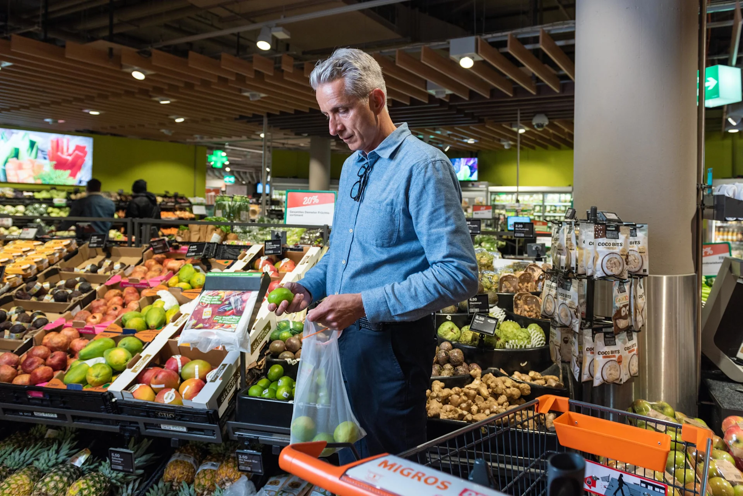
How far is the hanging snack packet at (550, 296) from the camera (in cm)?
251.0
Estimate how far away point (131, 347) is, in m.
2.529
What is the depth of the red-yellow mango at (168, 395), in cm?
217.6
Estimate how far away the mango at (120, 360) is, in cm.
241.2
